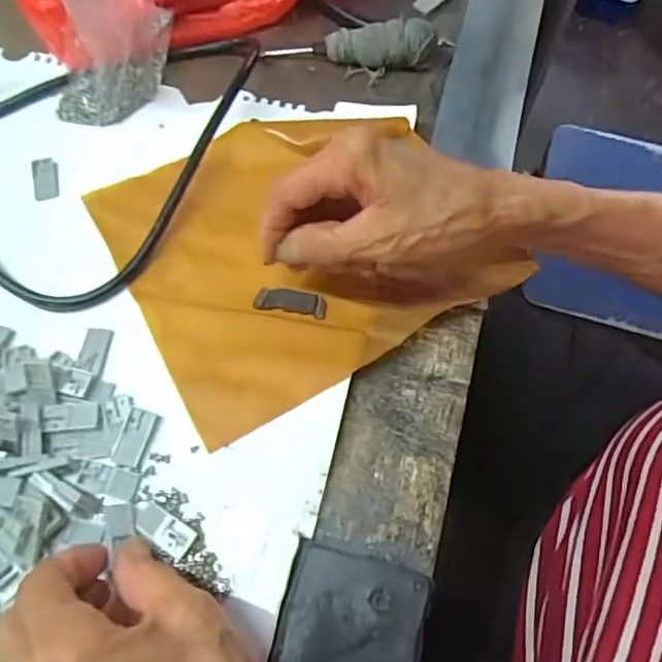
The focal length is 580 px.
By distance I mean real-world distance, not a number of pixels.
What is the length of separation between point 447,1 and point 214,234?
0.26 m

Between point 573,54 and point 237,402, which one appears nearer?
point 237,402

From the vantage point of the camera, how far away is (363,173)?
0.25 metres

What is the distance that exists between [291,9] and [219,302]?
9.59 inches

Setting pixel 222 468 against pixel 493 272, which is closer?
pixel 222 468

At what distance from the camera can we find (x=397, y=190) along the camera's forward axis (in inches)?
9.99

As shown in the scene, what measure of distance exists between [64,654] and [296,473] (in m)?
0.12

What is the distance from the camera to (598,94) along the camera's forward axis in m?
1.42

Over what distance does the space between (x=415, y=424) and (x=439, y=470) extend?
0.03 m

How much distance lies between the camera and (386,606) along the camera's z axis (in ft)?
0.81

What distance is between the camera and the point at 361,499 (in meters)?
0.28

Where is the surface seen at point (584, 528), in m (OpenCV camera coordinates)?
(0.121, 0.094, 0.279)

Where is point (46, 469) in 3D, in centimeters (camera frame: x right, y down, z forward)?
(-13.1, 6.4, 26.9)

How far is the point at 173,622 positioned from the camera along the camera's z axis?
8.04 inches

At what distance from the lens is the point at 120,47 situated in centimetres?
36.0

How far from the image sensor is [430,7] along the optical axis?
0.44 m

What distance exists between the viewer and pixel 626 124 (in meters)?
1.41

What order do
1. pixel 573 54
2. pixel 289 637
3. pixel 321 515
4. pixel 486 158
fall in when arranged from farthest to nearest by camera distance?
pixel 573 54, pixel 486 158, pixel 321 515, pixel 289 637

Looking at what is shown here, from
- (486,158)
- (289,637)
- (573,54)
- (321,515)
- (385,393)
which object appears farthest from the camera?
(573,54)

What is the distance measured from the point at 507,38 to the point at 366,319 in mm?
250

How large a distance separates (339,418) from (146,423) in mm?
94

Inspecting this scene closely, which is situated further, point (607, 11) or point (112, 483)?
point (607, 11)

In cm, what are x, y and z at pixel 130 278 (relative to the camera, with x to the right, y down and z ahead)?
(-11.2, -2.9, 32.6)
